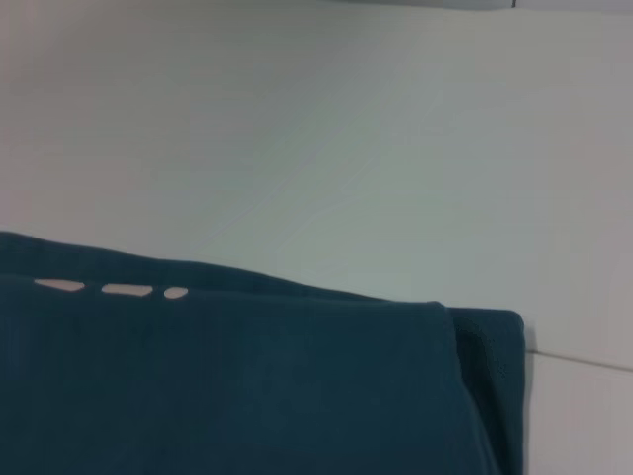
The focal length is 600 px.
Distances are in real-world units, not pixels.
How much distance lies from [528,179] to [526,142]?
0.191 ft

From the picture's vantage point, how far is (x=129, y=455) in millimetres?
290

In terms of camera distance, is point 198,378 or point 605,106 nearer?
point 198,378

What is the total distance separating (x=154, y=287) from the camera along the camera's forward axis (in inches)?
15.10

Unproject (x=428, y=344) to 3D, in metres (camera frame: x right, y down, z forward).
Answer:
(0.060, 0.059, 0.340)

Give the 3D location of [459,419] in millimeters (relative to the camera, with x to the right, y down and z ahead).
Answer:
(68, 90, 302)

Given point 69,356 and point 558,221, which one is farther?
point 558,221

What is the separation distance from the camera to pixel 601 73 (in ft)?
2.034

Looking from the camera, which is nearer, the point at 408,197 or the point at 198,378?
the point at 198,378

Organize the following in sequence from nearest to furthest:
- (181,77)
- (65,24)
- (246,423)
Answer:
(246,423) → (181,77) → (65,24)

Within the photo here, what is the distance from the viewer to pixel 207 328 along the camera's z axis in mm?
355

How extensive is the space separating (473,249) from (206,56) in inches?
16.59

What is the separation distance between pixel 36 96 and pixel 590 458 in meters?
0.583

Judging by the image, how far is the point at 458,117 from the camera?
1.823ft

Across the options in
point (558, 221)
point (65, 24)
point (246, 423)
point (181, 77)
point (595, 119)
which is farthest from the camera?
point (65, 24)

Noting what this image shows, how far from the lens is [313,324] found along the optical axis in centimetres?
35.5

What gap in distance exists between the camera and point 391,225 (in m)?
0.430

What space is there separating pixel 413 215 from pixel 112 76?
0.391 metres

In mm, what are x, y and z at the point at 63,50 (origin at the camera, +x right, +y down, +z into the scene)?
(-302, -221, 706)

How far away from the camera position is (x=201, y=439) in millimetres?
297

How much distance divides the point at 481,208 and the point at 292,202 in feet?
0.462

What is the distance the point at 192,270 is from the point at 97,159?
0.583 ft

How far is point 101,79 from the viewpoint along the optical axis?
0.639 meters
